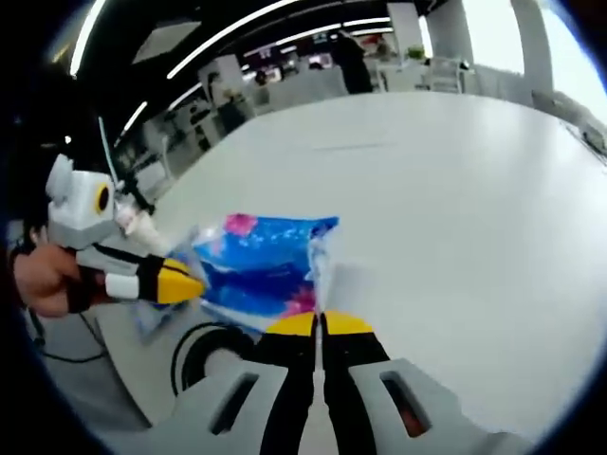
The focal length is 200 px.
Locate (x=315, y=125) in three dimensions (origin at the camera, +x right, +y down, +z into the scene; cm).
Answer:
(1.1, -29.3, 55.9)

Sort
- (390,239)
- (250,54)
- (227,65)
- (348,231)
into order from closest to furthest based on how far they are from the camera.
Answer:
(390,239) → (348,231) → (250,54) → (227,65)

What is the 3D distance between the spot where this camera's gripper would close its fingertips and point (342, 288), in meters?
0.058

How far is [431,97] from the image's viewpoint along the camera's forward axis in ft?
1.879

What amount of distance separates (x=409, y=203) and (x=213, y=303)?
0.815ft

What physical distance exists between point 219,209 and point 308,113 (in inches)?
22.18

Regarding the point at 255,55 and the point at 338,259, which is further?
the point at 255,55

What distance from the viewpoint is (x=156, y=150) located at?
335.9 cm

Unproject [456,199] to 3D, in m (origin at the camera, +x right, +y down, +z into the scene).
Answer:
(0.188, -0.030, 0.212)

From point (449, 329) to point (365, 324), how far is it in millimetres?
101

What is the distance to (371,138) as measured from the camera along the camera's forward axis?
0.391 m

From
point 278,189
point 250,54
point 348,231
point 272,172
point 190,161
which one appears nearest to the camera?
point 348,231

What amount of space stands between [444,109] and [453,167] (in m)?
0.376

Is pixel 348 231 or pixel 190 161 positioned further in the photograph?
pixel 190 161

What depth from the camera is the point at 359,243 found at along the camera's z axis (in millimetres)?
214

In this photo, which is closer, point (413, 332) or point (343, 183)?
point (413, 332)

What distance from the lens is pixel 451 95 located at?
22.57 inches

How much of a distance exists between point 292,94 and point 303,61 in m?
2.443

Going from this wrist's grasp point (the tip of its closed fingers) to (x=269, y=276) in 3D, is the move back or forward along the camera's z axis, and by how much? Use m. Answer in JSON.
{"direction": "forward", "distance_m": 0.022}

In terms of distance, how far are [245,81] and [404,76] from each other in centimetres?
277.1

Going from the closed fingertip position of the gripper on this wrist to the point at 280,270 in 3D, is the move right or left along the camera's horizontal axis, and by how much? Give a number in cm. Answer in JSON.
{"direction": "left", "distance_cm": 3.5}

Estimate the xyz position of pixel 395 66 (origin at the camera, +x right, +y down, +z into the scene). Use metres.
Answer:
(1.179, -2.189, 2.009)

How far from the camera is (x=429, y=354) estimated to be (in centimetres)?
11.3

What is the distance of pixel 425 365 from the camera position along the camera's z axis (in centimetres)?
10.8

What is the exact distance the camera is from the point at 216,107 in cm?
273.0

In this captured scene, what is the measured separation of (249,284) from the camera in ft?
0.517

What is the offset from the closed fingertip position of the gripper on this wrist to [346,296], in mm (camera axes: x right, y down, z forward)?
(21, 13, 48)
